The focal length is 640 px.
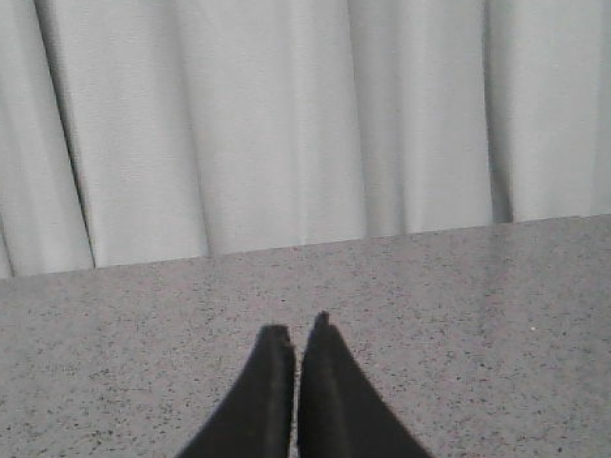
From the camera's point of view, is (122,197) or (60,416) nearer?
(60,416)

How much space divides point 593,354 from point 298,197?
0.936 feet

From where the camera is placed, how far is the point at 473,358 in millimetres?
442

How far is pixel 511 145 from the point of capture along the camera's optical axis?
2.120 ft

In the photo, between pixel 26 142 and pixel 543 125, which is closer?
pixel 26 142

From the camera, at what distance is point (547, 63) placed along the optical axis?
1.995 feet

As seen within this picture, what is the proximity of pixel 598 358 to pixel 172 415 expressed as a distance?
0.909ft

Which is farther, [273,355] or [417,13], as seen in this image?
[417,13]

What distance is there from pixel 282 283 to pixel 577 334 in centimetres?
23.2

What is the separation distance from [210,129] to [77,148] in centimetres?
12.0

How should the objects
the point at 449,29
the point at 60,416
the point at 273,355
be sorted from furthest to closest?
the point at 449,29 → the point at 60,416 → the point at 273,355

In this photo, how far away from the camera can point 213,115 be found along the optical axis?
1.960 feet

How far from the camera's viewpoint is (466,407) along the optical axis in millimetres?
394

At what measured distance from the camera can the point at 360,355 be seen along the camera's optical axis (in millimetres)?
449

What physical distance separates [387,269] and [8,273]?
345 mm

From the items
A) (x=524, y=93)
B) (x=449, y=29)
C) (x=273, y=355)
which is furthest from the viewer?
(x=524, y=93)

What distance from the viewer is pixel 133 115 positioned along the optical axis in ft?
1.822

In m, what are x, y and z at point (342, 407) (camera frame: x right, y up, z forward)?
(0.005, -0.023, 0.086)

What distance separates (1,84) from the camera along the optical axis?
1.755ft

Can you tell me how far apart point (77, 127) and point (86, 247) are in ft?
0.377

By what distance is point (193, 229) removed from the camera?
0.609 meters

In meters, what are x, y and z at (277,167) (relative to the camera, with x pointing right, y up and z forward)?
(-0.027, 0.058, 0.606)

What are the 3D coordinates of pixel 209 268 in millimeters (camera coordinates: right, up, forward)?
(-88, -36, 590)
